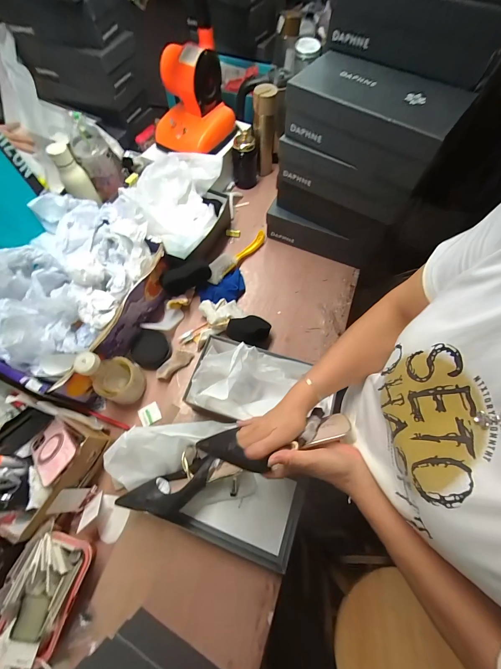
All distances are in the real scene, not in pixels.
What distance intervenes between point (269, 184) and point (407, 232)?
0.538 meters

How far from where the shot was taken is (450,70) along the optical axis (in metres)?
0.481

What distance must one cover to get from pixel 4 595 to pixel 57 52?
50.35 inches

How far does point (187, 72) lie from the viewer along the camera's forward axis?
2.358 feet

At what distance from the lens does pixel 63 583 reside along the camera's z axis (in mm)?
464

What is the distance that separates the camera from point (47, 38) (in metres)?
0.773

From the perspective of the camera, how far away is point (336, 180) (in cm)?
61.0

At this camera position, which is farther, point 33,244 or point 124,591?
point 33,244

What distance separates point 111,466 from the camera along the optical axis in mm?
528

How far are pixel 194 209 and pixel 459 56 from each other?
59.7 cm

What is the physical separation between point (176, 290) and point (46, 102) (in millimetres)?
828

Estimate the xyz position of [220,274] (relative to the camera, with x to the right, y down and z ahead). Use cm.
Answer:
(-8.2, -16.2, 75.3)

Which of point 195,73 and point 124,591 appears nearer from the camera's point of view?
point 124,591

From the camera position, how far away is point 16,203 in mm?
588

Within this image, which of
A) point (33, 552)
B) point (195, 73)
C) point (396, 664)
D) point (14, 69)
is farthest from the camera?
point (14, 69)

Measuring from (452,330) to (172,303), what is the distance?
588mm

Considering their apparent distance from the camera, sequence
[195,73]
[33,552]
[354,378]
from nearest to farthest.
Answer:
[354,378] < [33,552] < [195,73]

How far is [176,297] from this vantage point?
0.719m

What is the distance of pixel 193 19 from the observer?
98.8 cm

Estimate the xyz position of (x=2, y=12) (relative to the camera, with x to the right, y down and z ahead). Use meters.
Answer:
(-0.663, -0.859, 0.747)

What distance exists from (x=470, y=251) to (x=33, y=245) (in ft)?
2.528

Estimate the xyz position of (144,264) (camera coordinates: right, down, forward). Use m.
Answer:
(-0.240, -0.158, 0.629)

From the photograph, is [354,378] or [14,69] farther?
[14,69]
